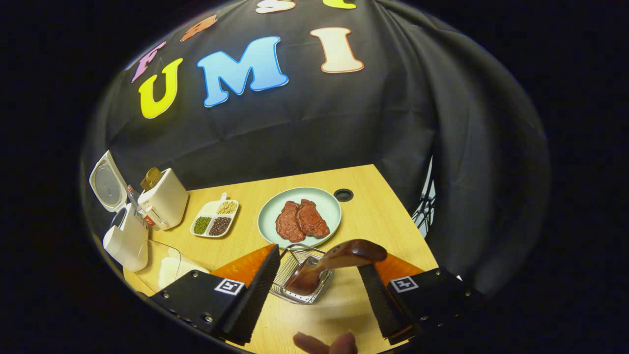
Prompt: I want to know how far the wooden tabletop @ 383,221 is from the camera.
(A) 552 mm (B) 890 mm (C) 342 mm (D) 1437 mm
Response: C

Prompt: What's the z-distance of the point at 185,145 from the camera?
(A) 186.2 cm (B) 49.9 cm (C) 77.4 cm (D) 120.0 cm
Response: B

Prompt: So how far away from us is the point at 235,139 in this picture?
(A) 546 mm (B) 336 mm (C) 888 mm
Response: A

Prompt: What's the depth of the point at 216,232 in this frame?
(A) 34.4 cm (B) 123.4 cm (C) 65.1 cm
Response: A

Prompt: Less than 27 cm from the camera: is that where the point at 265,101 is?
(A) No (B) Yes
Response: A

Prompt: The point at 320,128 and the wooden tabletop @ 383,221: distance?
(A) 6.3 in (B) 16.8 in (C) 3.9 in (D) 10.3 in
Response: B

